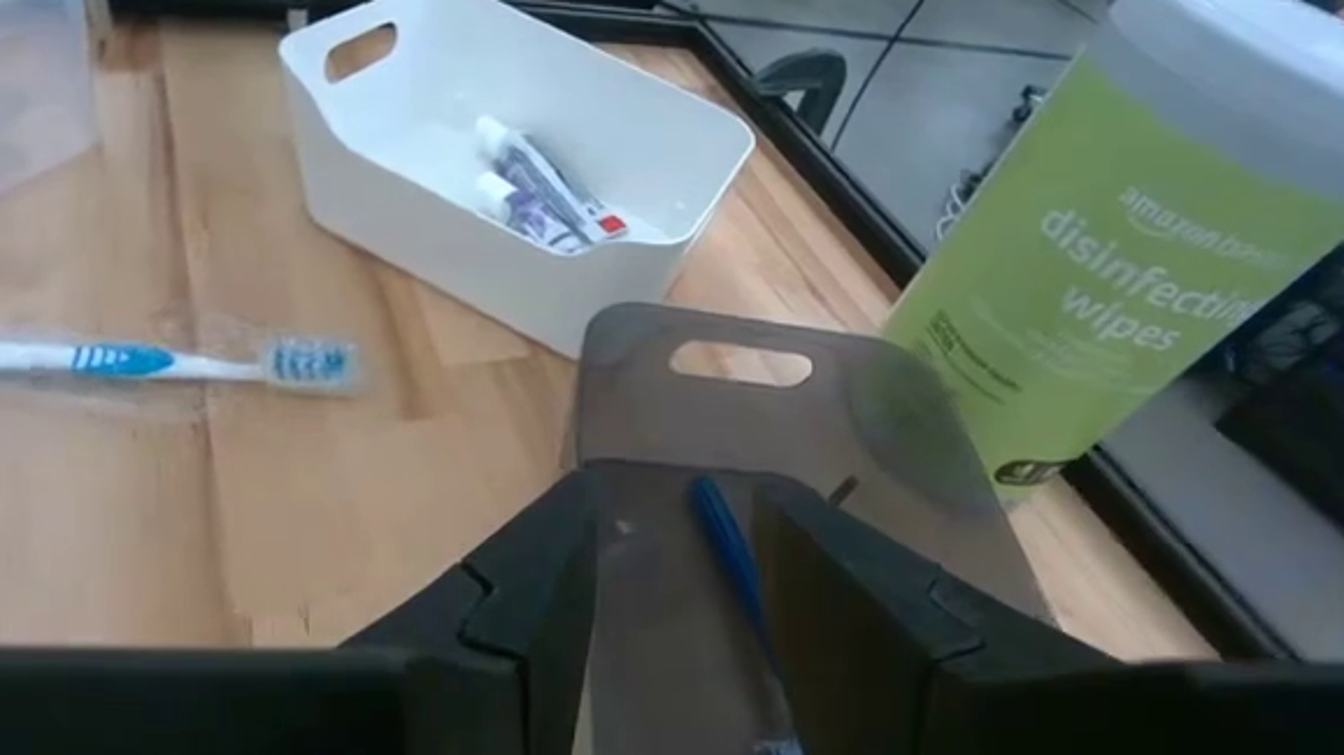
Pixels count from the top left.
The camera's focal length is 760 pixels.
**Question:** If this photo were printed on thin paper and viewed from the printed side, on which side would the green canister be: right or left?
**Answer:** right

**Question:** Tapping the green canister on its right edge sends it which way, away from the centre or toward the centre of the image?
**Answer:** toward the centre

